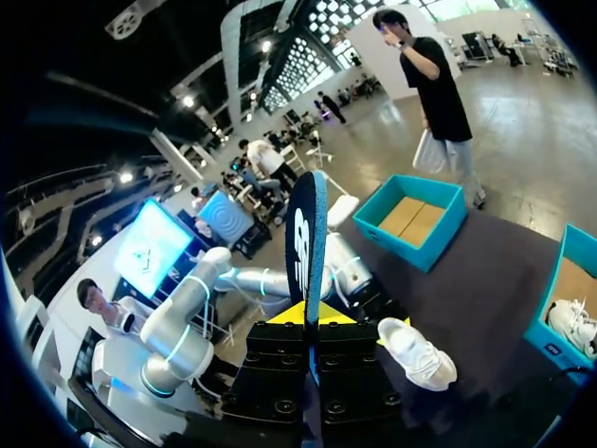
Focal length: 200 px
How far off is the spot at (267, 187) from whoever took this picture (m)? 3.563 m.
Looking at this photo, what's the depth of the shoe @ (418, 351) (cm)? 32.2 cm.
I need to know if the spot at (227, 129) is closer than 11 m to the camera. Yes.
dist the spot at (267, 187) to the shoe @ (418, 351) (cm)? 348.2 cm.
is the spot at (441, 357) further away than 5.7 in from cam Yes.
